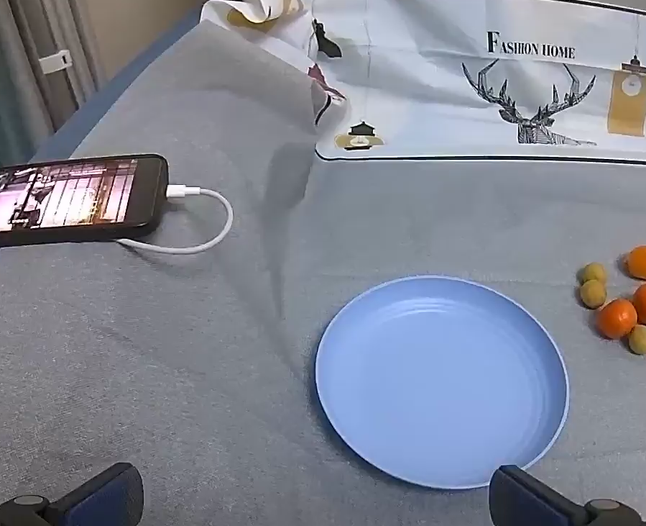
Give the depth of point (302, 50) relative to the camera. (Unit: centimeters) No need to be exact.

62

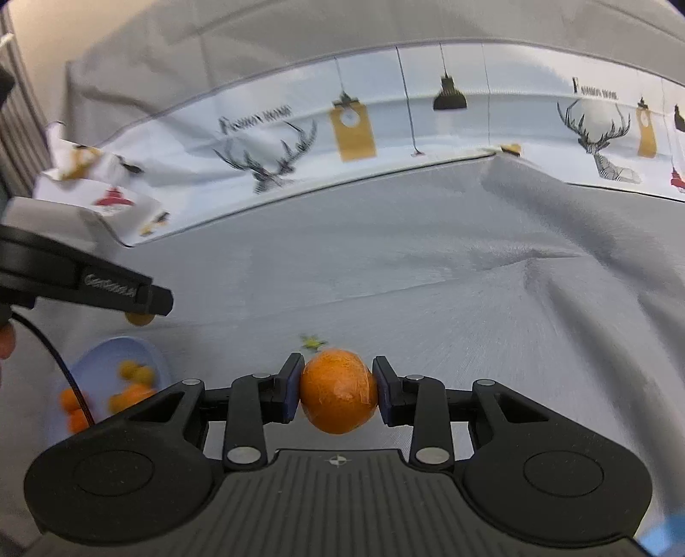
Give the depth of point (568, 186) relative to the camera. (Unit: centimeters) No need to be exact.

33

